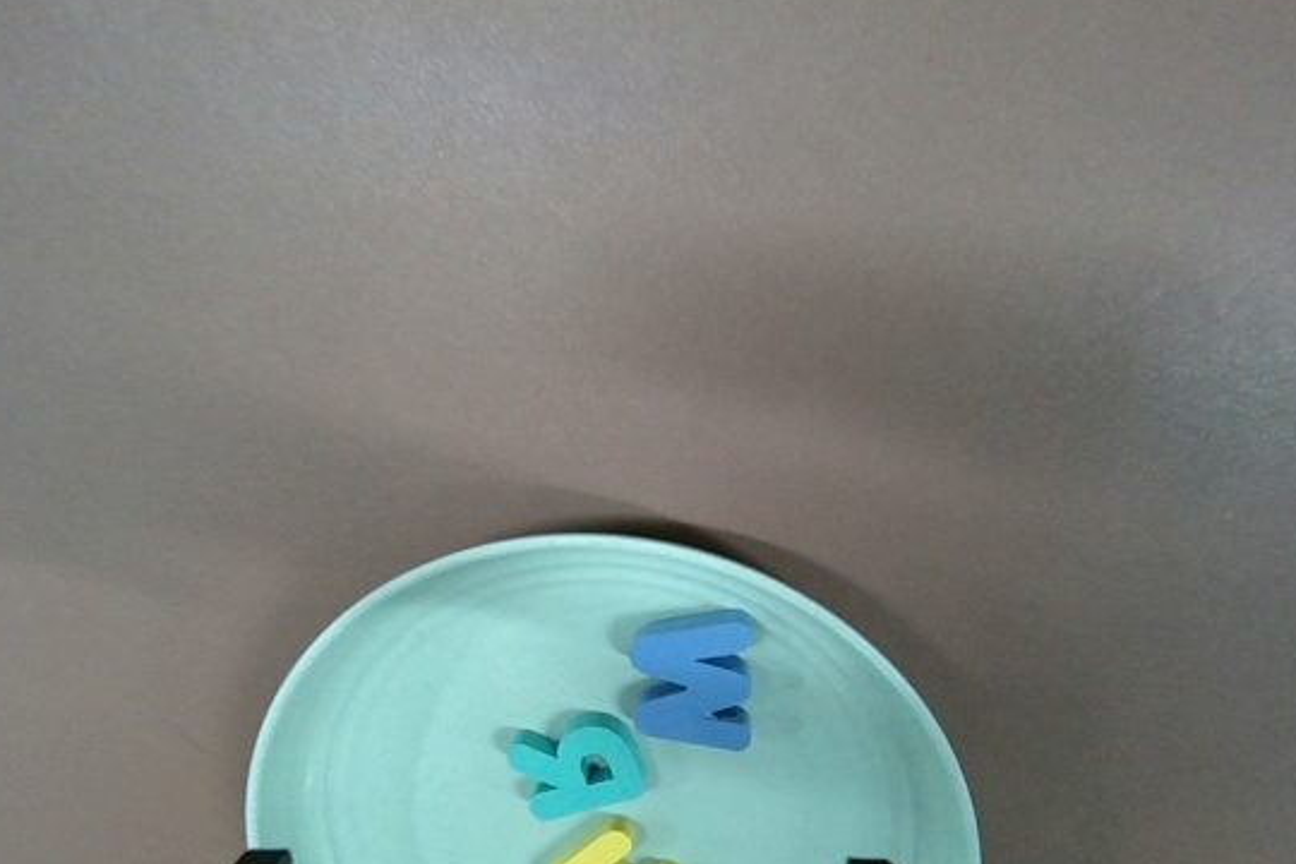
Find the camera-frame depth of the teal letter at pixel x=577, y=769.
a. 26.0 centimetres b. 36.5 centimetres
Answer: a. 26.0 centimetres
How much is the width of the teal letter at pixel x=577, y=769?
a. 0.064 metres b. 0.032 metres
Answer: b. 0.032 metres
